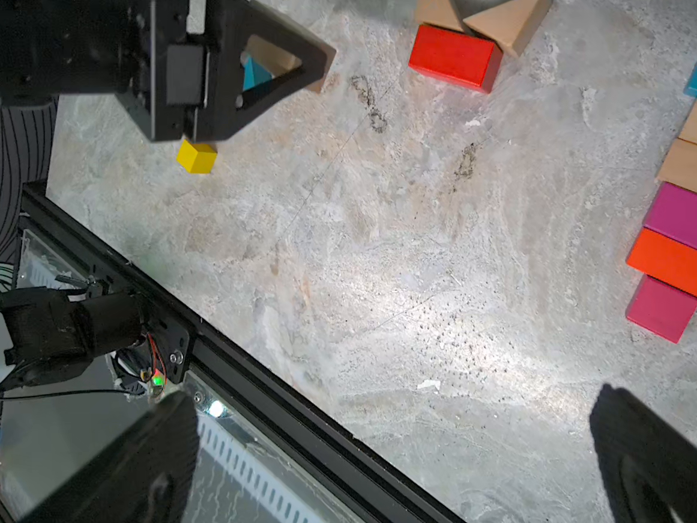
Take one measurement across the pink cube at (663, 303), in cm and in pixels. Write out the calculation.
Actual size: about 2.9 cm
Opposite edges: (650, 330), (672, 286)
Apparent size = sqrt((672 - 650)^2 + (330 - 286)^2) = 49 px
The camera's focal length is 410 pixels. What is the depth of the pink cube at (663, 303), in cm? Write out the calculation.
Depth = focal length * actual size / apparent size = 410 * 2.9 / 49 = 24.3 cm
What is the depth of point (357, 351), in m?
0.361
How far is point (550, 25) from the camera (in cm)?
28.9
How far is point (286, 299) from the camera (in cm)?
39.3
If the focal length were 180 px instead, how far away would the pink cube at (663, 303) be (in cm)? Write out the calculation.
Depth = focal length * actual size / apparent size = 180 * 2.9 / 49 = 10.7 cm
